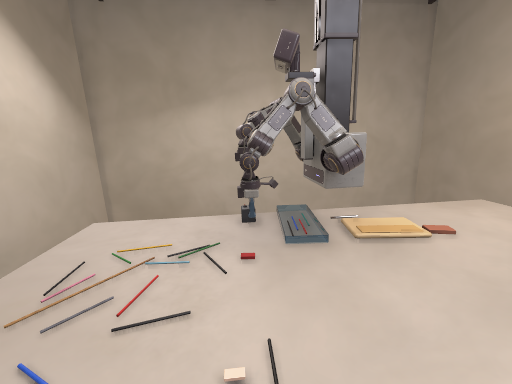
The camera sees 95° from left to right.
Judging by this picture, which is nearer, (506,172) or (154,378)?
(154,378)

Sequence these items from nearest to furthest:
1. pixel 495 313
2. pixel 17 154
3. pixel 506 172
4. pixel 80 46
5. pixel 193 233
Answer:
pixel 495 313 < pixel 193 233 < pixel 17 154 < pixel 506 172 < pixel 80 46

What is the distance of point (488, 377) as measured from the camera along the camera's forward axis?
399 mm

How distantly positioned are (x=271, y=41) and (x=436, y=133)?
1975mm

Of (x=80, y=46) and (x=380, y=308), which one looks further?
(x=80, y=46)

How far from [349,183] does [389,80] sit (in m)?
2.322

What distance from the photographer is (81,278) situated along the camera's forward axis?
73.7cm

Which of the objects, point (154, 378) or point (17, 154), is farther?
point (17, 154)

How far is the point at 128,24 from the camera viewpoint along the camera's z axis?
2244mm

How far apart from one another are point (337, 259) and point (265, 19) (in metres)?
2.482

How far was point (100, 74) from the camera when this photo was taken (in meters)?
2.316

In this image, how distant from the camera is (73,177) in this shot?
207.6 centimetres

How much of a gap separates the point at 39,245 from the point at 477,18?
393.8 cm

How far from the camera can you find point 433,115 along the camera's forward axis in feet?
8.266

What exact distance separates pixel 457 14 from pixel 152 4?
9.373 ft

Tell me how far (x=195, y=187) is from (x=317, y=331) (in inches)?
90.98

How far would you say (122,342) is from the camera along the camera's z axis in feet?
1.625

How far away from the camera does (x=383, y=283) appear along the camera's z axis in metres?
0.659

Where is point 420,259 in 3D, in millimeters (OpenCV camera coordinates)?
(541, 222, 776)

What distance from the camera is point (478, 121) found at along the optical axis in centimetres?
206.0

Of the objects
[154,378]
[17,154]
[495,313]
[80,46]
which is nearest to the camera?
[154,378]

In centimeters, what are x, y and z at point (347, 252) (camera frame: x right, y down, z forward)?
(32.6, 21.5, 83.9)

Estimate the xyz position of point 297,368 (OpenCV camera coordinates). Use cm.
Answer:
(7.5, 31.9, 42.6)
